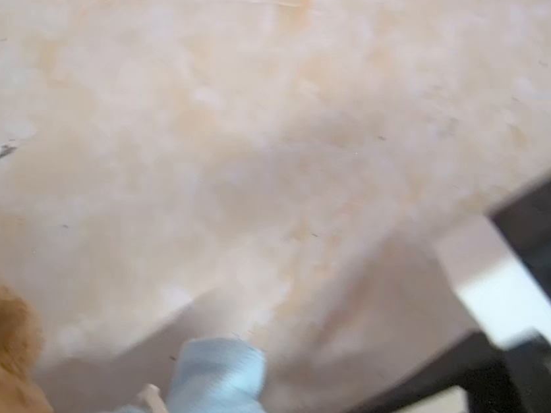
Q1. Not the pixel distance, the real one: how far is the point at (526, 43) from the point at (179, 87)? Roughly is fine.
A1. About 32 cm

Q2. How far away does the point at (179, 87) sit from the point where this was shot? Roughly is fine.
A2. About 31 cm

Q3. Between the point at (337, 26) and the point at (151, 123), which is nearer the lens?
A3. The point at (151, 123)

